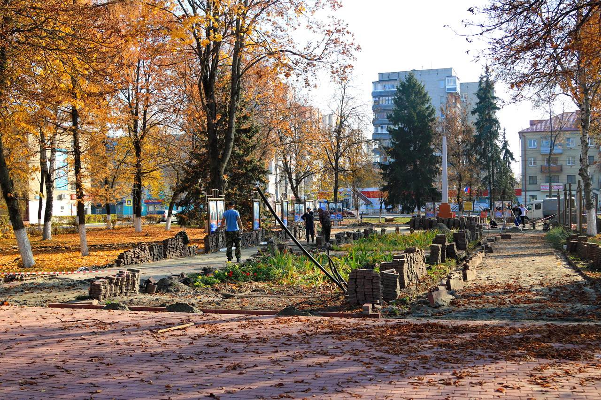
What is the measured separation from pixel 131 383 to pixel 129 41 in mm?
16512

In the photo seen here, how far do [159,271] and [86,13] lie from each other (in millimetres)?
7450

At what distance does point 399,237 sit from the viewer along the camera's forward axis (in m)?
22.9

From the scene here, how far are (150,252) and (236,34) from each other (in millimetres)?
9968

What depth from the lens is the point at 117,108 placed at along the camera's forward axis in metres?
29.3

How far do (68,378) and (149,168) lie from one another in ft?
105

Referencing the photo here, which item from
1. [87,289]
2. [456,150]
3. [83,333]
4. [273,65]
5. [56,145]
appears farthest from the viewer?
[456,150]

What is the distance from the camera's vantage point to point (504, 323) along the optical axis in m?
7.36

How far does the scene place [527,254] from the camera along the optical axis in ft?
63.4

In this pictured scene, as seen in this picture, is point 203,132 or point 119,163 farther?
point 119,163

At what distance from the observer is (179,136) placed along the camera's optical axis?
4916 centimetres

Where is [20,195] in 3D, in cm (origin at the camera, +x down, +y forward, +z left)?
(-39, 4391, 2334)

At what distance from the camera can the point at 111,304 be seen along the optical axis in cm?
950

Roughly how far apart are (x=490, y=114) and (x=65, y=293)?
188 feet

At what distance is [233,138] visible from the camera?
2394 centimetres

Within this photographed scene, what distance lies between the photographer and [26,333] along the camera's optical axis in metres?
7.41

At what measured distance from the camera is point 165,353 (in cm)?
615

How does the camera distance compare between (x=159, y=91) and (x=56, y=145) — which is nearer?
(x=56, y=145)

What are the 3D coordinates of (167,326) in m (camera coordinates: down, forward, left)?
(1.85, 7.71, 1.95)

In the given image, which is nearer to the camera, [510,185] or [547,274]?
[547,274]

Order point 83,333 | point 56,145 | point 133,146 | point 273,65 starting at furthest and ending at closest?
point 133,146 → point 56,145 → point 273,65 → point 83,333

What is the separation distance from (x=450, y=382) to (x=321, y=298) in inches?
225

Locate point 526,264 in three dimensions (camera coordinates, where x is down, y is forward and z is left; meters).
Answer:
(1.98, 16.20, -6.96)
